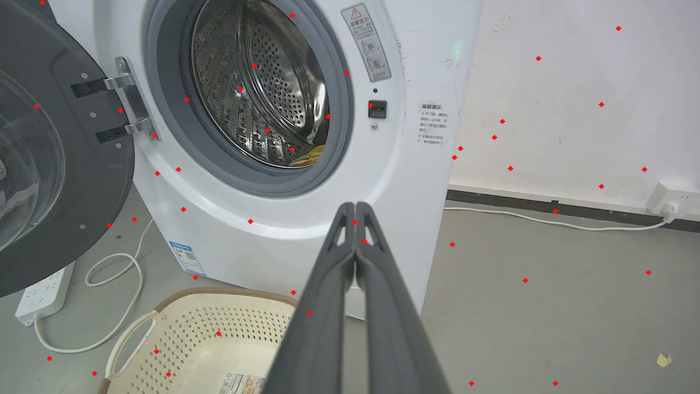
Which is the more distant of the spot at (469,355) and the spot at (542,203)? The spot at (542,203).
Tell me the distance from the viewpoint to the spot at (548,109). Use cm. 70.6 centimetres.
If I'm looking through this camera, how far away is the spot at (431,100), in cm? 28.8 centimetres.
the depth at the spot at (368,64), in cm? 30.6 centimetres.
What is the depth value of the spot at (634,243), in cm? 73.6 centimetres.
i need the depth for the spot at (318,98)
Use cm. 73.0 centimetres.
